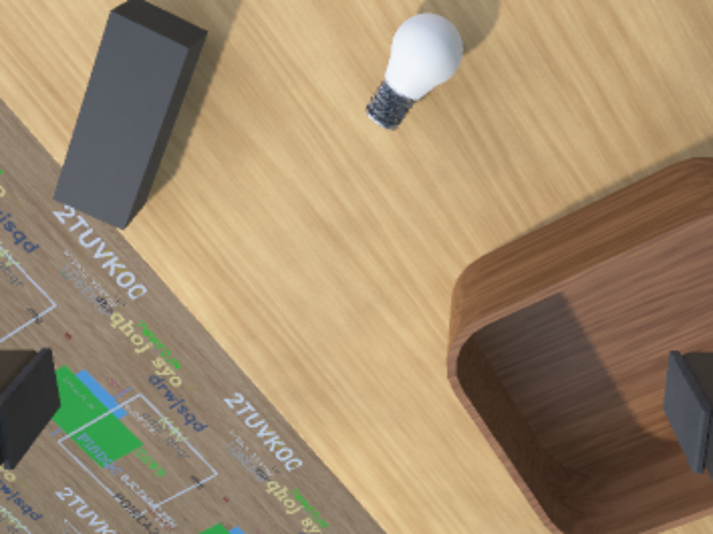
Am I, at my fingertips, closer than 10 in to the block?
[A] No [B] Yes

[B]

how far to strafe and how far to raise or lower to aim at the bulb
[A] right 0 in; down 1 in [B] right 0 in; up 1 in

[B]

Advance the TCP 10 in along its approach direction: would it remain short of the tray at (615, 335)?
[A] No [B] Yes

[A]

How far is the tray displaced sideways from the gripper fingers?
[A] right 3 in [B] left 3 in

[A]

What is the fingertip distance to point (210, 17)?
[A] 7 in [B] 5 in [C] 2 in [D] 3 in

[A]

